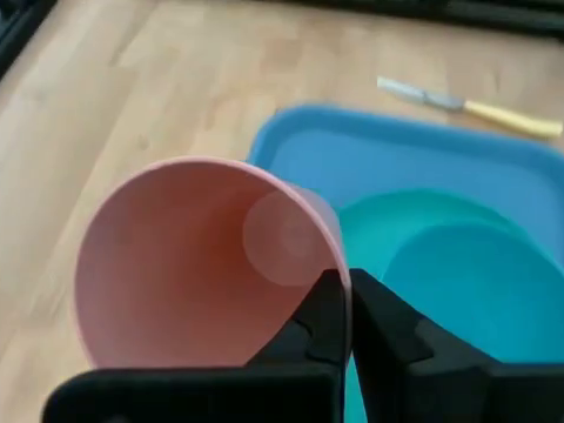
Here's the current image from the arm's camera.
How far into the scene is the point at x=9, y=252, counting from the camera in centimeters? ~37.4 centimeters
closer one? the point at x=387, y=133 / the point at x=287, y=270 the point at x=287, y=270
Tell me if the point at x=254, y=210 is farther away than the point at x=81, y=230. no
